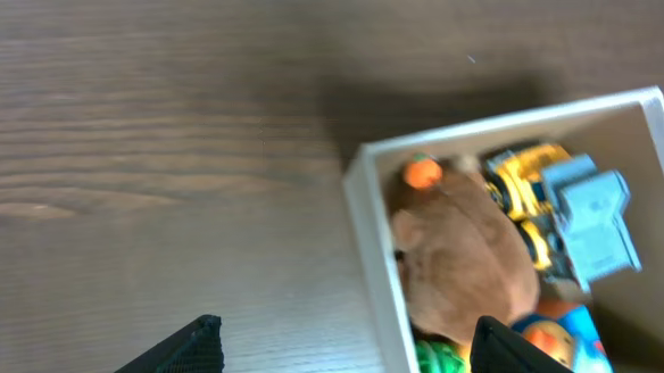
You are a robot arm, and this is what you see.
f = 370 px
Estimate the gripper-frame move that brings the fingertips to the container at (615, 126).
In the end effector's own frame, reaching the container at (615, 126) takes a move of 7.2 inches right, 0.5 inches up and 6.7 inches forward.
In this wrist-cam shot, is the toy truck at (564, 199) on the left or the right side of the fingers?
With the gripper as reference, the toy truck at (564, 199) sits to the right.
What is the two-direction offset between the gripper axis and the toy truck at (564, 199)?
To line the gripper up with the toy truck at (564, 199) in its own frame, it should move 5.5 inches right and 1.0 inches down.
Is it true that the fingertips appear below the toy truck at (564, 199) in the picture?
Yes.
